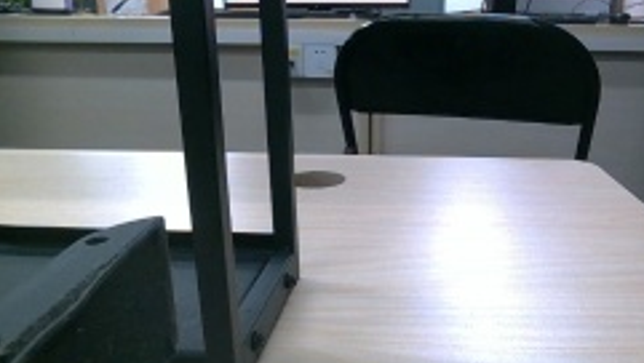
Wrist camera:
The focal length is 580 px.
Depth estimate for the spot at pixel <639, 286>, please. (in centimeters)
28.1

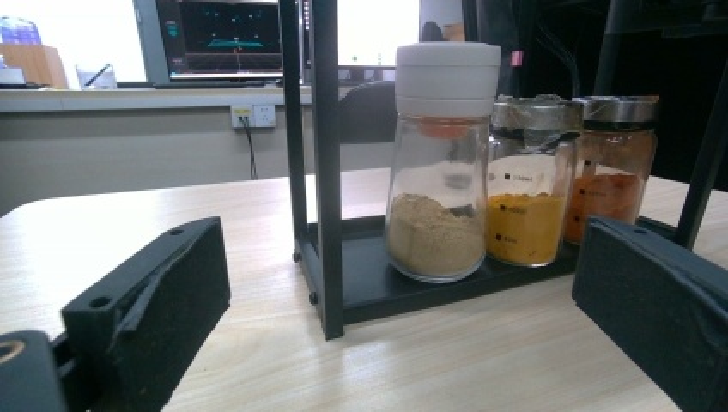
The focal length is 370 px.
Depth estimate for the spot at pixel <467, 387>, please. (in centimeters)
16.4

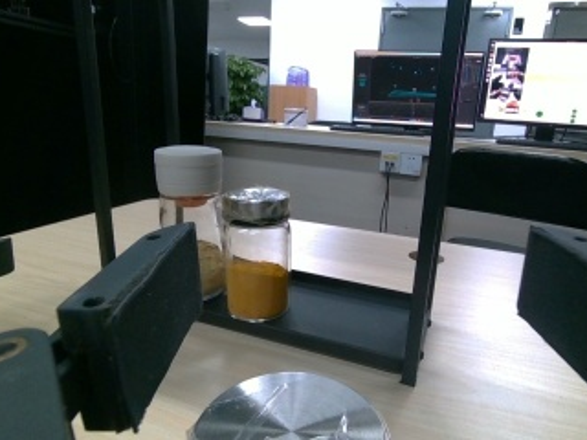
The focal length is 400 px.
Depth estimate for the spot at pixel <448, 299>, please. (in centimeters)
41.6

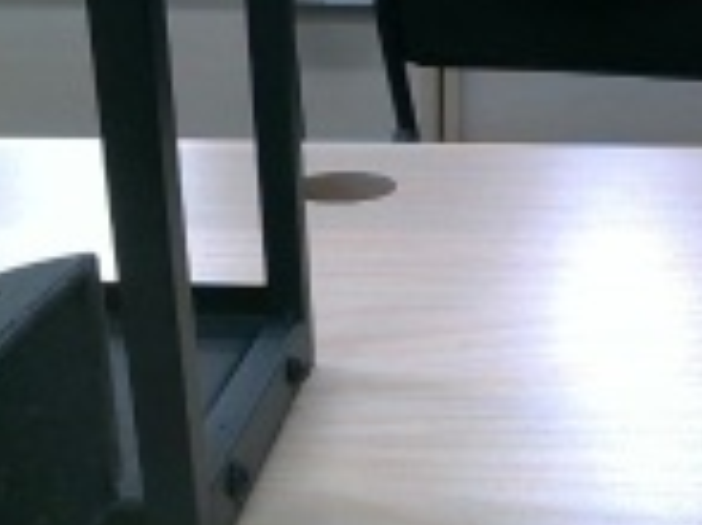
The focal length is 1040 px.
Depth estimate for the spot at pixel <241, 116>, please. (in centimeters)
165.4

